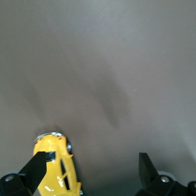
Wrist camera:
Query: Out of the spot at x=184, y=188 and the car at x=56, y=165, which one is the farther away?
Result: The car at x=56, y=165
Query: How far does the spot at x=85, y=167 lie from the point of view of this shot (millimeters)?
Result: About 214 millimeters
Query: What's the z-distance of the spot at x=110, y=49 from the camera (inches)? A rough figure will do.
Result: About 7 inches
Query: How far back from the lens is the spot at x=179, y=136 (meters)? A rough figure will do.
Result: About 0.19 meters
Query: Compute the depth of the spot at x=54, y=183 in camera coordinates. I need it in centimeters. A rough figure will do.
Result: About 19 centimeters
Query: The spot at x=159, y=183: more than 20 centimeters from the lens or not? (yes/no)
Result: No
